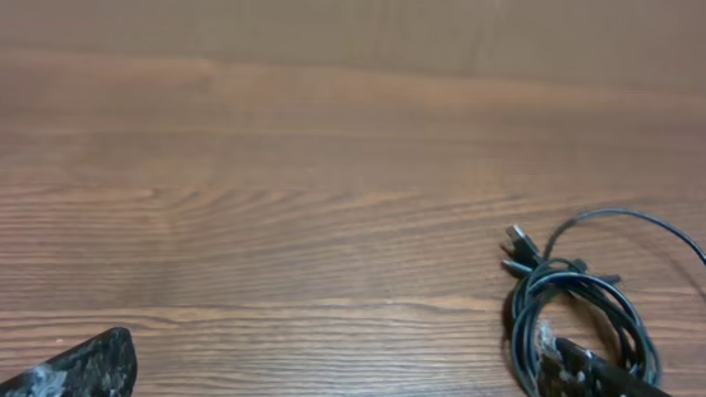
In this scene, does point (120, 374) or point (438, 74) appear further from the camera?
point (438, 74)

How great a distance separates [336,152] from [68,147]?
266 millimetres

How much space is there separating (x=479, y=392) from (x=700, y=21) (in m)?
0.667

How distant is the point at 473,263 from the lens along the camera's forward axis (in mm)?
368

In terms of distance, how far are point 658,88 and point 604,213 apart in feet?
1.292

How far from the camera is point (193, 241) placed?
341 mm

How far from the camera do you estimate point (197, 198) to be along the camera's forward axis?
375mm

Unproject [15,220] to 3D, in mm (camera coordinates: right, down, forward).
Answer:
(-276, 18, 329)

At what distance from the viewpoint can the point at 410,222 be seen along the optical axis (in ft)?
1.289

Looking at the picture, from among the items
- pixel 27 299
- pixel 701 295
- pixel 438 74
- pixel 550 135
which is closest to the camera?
pixel 27 299

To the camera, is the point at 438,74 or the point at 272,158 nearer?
the point at 272,158

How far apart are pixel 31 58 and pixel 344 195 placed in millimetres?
431

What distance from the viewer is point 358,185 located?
419mm

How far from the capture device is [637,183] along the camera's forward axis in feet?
1.616

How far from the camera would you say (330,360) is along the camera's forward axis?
0.287 metres

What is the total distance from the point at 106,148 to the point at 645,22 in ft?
2.380

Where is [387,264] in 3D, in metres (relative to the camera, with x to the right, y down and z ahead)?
(0.029, 0.057, 0.353)

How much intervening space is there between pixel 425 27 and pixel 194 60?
31.2 centimetres

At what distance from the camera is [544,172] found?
1.569 ft

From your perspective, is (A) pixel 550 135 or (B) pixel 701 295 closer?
(B) pixel 701 295

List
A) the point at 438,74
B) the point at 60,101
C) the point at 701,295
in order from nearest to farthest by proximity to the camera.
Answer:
the point at 701,295
the point at 60,101
the point at 438,74

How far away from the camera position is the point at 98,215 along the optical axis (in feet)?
1.135

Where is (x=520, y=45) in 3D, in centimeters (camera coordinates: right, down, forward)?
(24.0, -22.1, 60.5)
